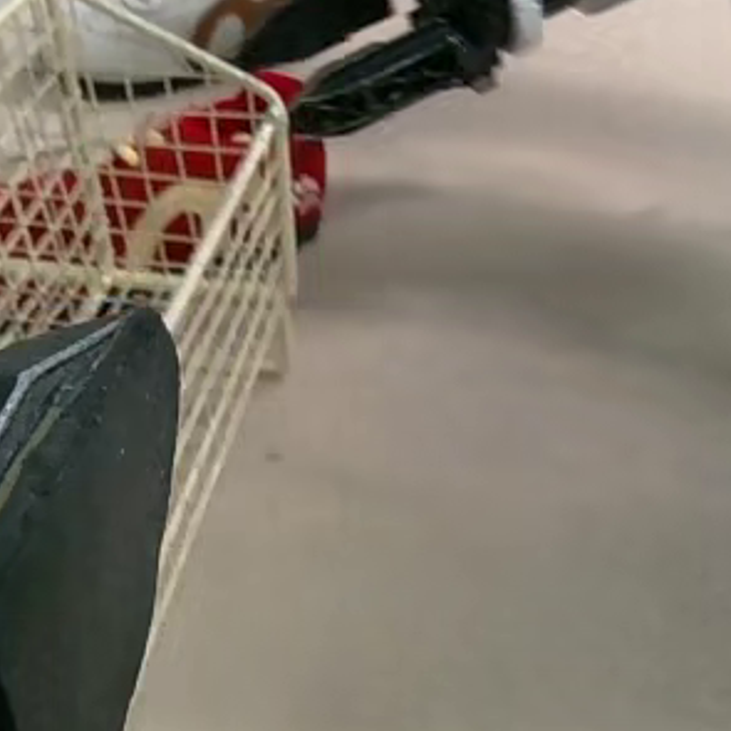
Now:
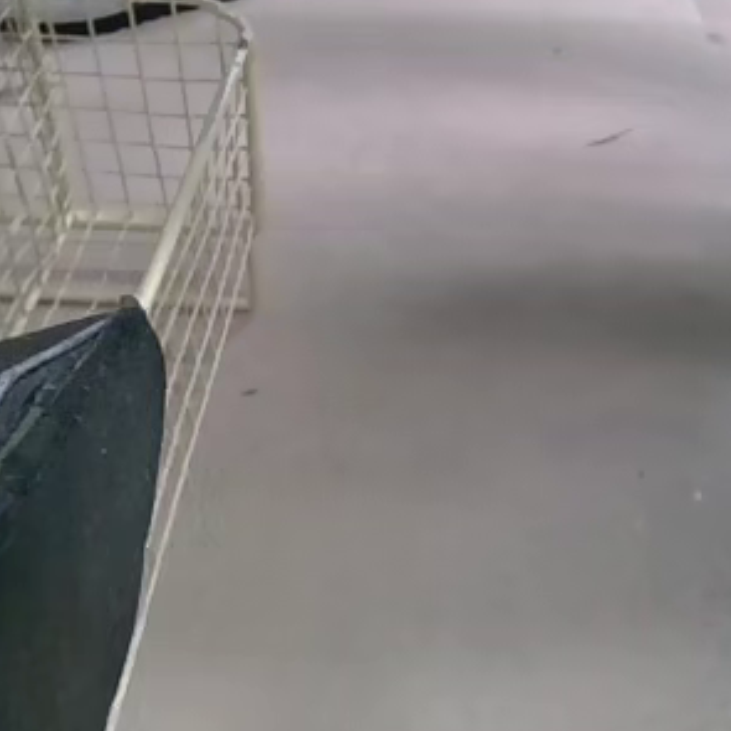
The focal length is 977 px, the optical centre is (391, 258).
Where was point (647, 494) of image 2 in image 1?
[666, 587]
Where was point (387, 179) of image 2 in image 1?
[429, 247]
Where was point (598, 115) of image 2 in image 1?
[648, 187]
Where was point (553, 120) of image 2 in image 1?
[602, 191]
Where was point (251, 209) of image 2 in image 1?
[282, 267]
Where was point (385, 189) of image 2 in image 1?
[425, 257]
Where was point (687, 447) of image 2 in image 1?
[712, 539]
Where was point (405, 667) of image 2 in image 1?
out of view
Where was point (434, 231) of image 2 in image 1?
[471, 302]
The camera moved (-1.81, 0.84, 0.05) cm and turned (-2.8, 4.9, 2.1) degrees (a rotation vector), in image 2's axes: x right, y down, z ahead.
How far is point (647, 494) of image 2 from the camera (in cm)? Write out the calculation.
Same point in image 1: (666, 587)
Lens distortion: small
Without the rotation = (666, 587) rotated by (2.8, -4.9, -2.1) degrees = (585, 520)
Disparity in x = 585 − 647 = -62 px
Pixels from centre = 585 − 391 = 194 px
Depth = (focal length × move right − pixels from centre × move ahead) / disparity = (977 × (-1.81) − 194 × 0.05) / (-62) = (-1768.37 − 9.7) / (-62) = -1778.07 / (-62) = 28.7 cm
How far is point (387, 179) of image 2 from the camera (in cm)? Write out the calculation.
Same point in image 1: (429, 247)
Lens distortion: small
Without the rotation = (429, 247) rotated by (2.8, -4.9, -2.1) degrees = (344, 199)
Disparity in x = 344 − 387 = -43 px
Pixels from centre = 344 − 391 = -47 px
Depth = (focal length × move right − pixels from centre × move ahead) / disparity = (977 × (-1.81) − (-47) × 0.05) / (-43) = (-1768.37 − (-2.35)) / (-43) = -1766.02 / (-43) = 41.1 cm
